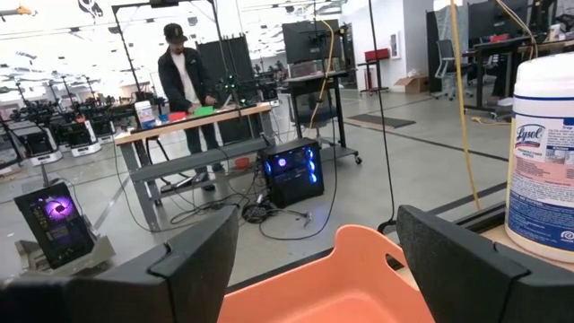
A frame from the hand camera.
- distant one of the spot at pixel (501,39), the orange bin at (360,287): spot at pixel (501,39)
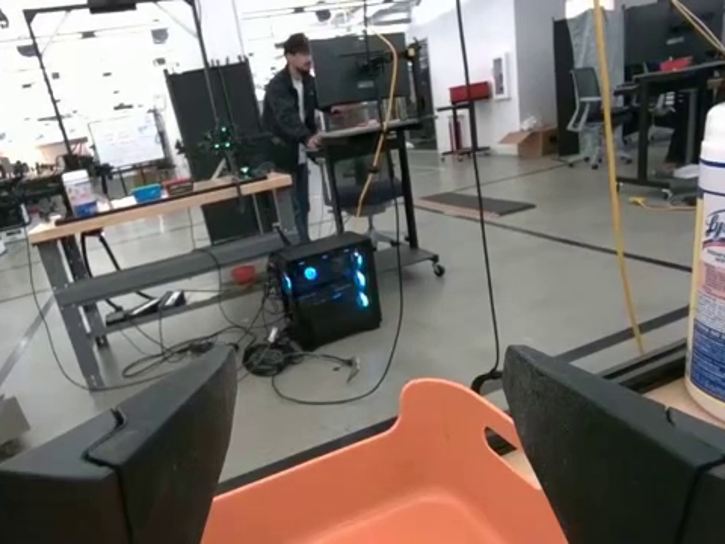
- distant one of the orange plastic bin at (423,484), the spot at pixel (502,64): spot at pixel (502,64)
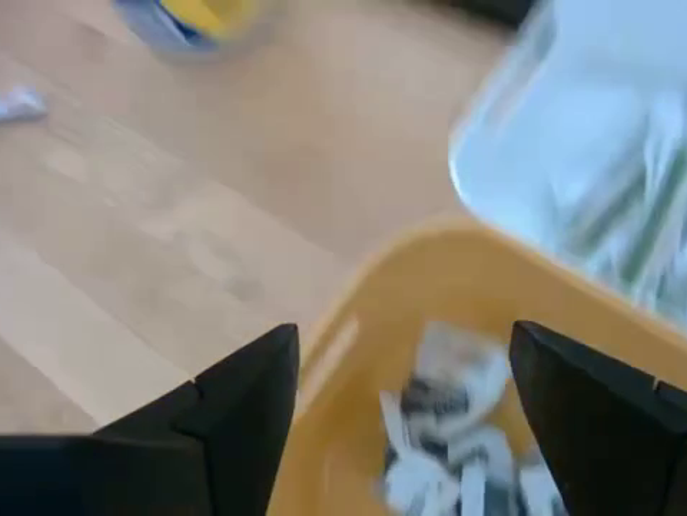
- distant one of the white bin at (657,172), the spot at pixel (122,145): spot at pixel (122,145)
